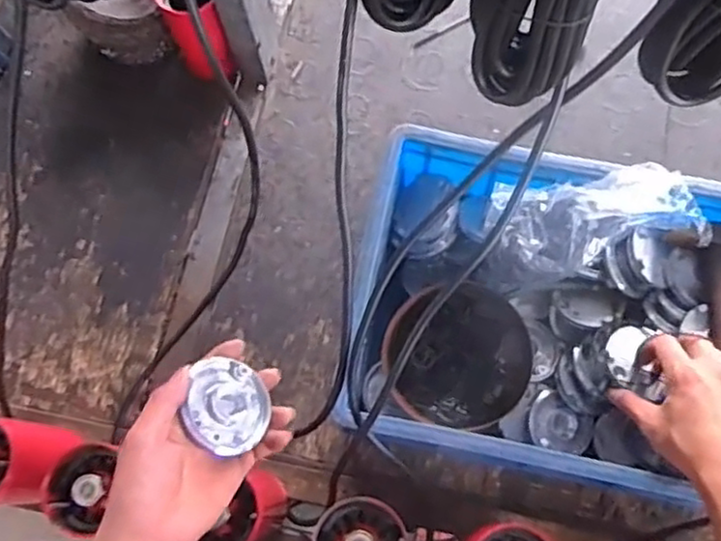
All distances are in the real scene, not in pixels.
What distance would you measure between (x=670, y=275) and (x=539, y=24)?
381 mm

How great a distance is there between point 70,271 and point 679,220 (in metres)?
0.660

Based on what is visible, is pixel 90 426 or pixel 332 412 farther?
pixel 90 426

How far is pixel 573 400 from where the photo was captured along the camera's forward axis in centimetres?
67.9

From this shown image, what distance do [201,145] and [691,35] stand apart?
0.578 meters

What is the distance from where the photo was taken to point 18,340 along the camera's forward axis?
0.771 m

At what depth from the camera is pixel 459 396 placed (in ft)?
2.252

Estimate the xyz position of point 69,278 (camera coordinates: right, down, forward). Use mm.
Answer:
(-336, 11, 786)

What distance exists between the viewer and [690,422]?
21.01 inches

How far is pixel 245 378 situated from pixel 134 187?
1.294 ft

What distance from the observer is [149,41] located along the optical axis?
840 mm

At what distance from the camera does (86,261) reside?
0.797 m

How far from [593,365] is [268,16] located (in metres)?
0.528

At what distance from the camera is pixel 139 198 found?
824 mm

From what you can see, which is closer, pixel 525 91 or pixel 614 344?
pixel 525 91

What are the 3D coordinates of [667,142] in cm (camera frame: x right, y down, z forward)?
(36.1, -15.0, 79.9)

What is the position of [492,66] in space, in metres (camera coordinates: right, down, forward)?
(0.082, -0.126, 0.426)

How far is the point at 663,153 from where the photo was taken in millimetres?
795

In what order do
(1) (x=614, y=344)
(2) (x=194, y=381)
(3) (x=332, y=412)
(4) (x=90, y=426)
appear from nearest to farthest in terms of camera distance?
1. (2) (x=194, y=381)
2. (3) (x=332, y=412)
3. (1) (x=614, y=344)
4. (4) (x=90, y=426)

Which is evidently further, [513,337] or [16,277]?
[16,277]

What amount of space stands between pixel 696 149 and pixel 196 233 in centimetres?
59.6

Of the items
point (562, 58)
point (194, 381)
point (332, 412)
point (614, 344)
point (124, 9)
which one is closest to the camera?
point (562, 58)

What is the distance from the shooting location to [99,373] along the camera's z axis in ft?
2.467
